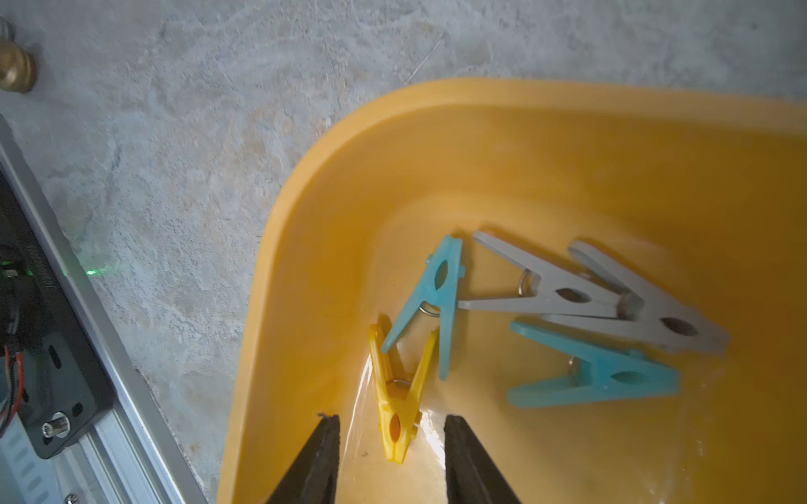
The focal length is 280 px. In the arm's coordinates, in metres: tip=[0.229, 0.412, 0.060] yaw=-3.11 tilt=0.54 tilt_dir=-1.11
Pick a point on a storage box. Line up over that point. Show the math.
Storage box: at (306, 261)
Where the gripper would land: (409, 394)
Offset right in the picture ≈ -0.026 m
Offset up in the picture ≈ 0.052 m
Picture right, in the arm's axes = (cos(yaw), sin(yaw)) = (cos(-3.11), sin(-3.11)) = (-1.000, -0.032)
Picture up, in the arm's axes = (-sin(yaw), cos(yaw)) = (0.032, -1.000)
Move = offset right × picture right + offset up × picture up = -0.026 × (-1.000, -0.032) + 0.052 × (0.032, -1.000) = (0.028, -0.051) m
Goal = tip + move = (0.229, 0.412) + (0.028, -0.051) = (0.257, 0.361) m
Distance to move = √(0.028² + (-0.051)²) = 0.058 m
Lined up before the move (within 0.02 m)? 0.058 ≥ 0.02, so no
